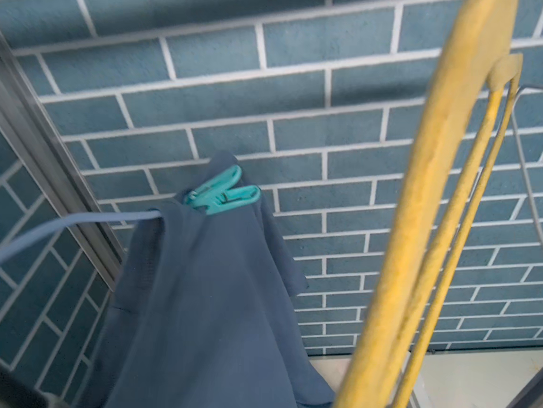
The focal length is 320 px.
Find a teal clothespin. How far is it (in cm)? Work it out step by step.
Location: (223, 196)
Endpoints: (211, 178), (230, 209)
Apparent size = √((230 - 211)² + (209 - 178)²) = 36 px
Actual size ≈ 2.5 cm
Depth = focal length · actual size / apparent size = 320 · 2.5 / 36 = 22.2 cm
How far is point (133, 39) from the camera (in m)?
0.29
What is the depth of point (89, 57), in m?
0.31
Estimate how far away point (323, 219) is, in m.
0.42
